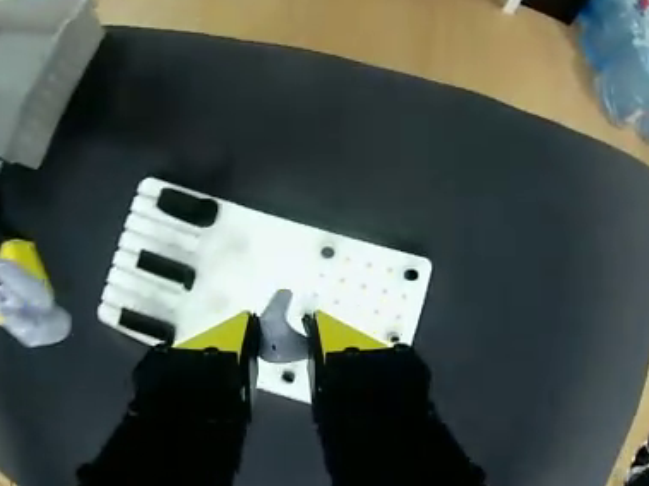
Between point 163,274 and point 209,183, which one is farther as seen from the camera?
point 209,183

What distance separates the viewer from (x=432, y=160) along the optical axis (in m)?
0.35

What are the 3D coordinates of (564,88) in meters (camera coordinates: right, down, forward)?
(1.059, -0.612, 1.211)

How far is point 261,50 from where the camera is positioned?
365 mm

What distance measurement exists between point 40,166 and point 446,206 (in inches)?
18.52

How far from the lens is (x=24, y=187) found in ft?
1.09

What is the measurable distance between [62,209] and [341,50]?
1.17 meters

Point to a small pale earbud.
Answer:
(279,312)

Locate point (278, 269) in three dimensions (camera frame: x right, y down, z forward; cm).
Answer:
(-4.1, 2.4, 32.7)

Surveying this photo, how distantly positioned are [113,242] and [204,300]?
119mm

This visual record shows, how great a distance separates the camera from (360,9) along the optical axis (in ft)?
4.04

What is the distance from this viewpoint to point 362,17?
1.23 m

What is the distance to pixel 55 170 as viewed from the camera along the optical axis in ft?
1.10

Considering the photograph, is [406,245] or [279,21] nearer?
[406,245]

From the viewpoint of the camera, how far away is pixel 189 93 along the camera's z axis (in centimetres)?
35.5

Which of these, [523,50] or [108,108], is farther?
[523,50]

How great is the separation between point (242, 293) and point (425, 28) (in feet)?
4.46

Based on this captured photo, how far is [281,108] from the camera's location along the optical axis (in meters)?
0.36
